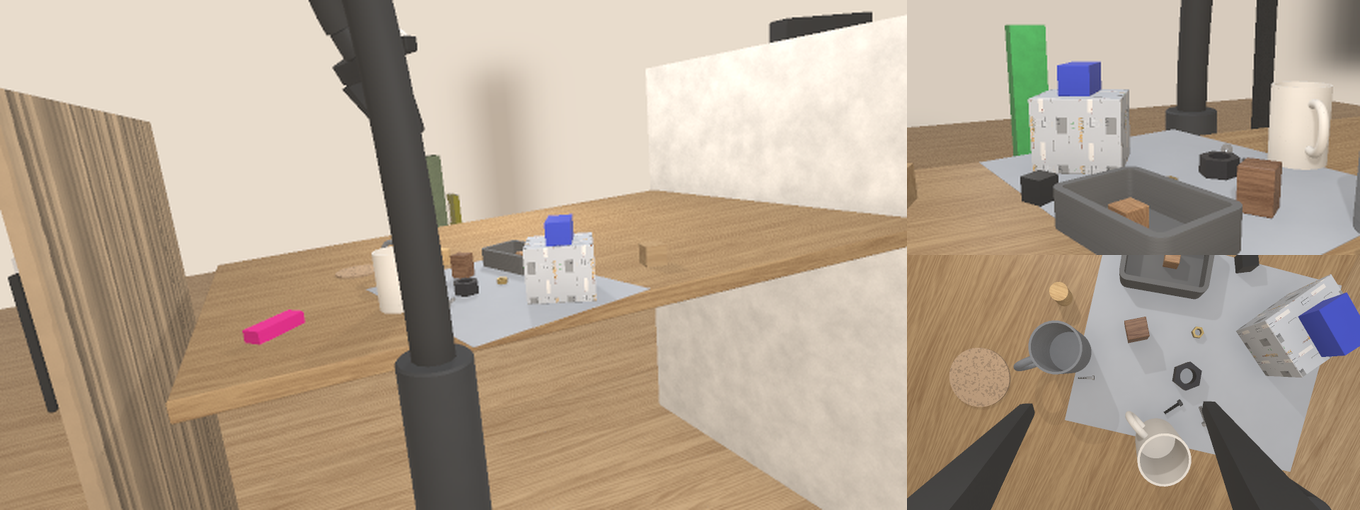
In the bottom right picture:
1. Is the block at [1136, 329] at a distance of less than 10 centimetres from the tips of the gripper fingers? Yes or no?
No
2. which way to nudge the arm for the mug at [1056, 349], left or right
left
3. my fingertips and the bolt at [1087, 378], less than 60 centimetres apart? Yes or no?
Yes
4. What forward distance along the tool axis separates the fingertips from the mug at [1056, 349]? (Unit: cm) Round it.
25
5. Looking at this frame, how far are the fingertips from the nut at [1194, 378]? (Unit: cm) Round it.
27
